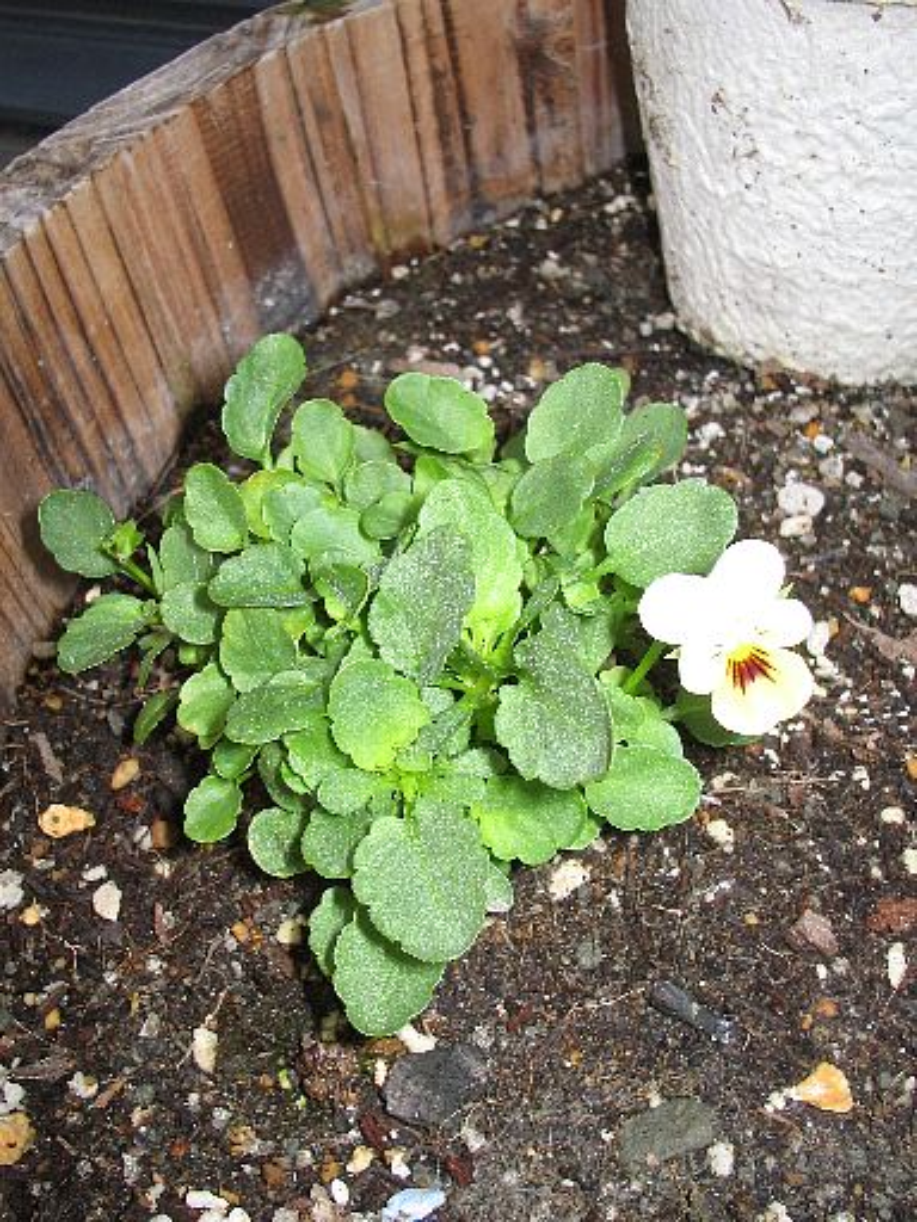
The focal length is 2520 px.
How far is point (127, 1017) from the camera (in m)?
0.571
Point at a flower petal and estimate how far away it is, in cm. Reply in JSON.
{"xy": [765, 695], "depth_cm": 48.9}
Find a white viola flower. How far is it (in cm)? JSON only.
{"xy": [736, 636], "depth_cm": 49.0}
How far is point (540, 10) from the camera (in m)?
0.674
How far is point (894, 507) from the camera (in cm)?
63.5
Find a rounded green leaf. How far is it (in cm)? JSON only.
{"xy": [426, 881], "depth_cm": 48.8}
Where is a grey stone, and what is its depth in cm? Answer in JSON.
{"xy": [433, 1084], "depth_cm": 54.9}
